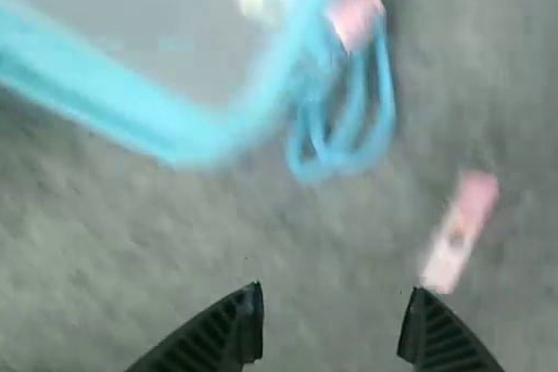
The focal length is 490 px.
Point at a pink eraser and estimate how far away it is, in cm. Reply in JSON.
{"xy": [477, 194], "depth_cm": 24.4}
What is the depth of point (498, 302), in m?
0.261
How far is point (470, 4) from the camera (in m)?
0.222
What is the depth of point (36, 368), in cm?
26.0
